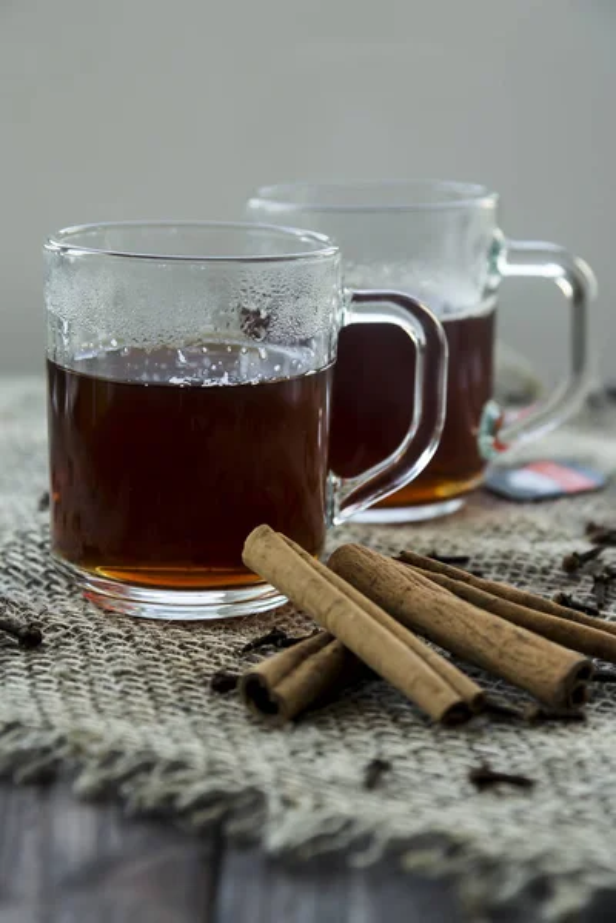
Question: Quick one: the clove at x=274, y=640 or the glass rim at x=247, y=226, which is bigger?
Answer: The glass rim.

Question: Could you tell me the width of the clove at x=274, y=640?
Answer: Approx. 5 mm.

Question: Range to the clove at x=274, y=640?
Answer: Approx. 482 mm.

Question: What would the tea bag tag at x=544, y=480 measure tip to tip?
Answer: Approx. 39 mm.

